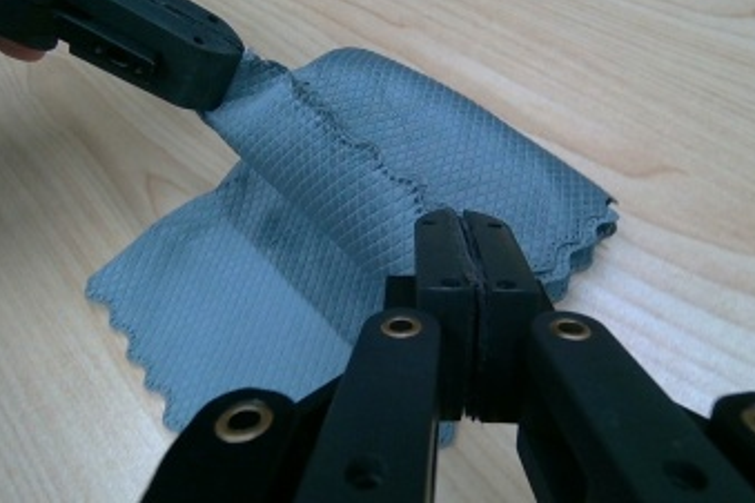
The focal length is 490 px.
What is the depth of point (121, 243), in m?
0.179
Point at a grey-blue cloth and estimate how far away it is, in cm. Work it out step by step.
Position in the image: (239, 292)
Endpoints: (89, 297), (514, 131)
Apparent size = √((514 - 89)² + (297 - 131)²) = 456 px
Real size ≈ 15.2 cm
Depth = focal length × real size / apparent size = 490 × 15.2 / 456 = 16.3 cm
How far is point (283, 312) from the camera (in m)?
0.147
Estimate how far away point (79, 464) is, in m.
0.139
